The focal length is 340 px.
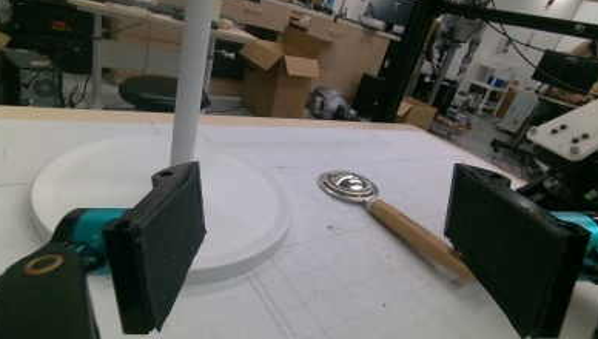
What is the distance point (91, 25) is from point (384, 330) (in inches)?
105.97

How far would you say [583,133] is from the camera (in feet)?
0.797

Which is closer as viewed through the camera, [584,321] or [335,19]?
[584,321]

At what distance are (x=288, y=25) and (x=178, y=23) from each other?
1.570m

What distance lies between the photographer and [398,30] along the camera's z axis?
3534 millimetres

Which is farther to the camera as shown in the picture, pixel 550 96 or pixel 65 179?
pixel 550 96

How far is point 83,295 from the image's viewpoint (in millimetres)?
51

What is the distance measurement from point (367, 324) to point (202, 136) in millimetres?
306

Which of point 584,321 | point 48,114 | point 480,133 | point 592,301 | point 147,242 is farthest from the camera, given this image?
point 480,133

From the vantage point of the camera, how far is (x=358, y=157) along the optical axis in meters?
0.517

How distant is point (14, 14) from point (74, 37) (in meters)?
0.353

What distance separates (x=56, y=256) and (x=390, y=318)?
230mm

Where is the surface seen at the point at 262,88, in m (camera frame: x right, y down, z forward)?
(-0.266, -0.593, 2.446)

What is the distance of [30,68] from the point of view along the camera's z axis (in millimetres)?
1354

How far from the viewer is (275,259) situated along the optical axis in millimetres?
263

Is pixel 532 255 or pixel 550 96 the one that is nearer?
pixel 532 255

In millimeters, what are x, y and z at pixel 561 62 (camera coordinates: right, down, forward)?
(2477, -1010, 3163)

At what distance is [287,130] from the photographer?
541 millimetres

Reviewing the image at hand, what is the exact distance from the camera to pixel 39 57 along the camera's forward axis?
58.13 inches

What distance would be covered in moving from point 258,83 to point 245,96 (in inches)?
9.16

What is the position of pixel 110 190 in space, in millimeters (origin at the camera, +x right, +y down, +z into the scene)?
(-154, 17, 268)

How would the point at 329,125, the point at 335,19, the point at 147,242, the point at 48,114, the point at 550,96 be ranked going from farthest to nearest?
the point at 550,96 → the point at 335,19 → the point at 329,125 → the point at 48,114 → the point at 147,242

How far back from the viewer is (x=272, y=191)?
336mm
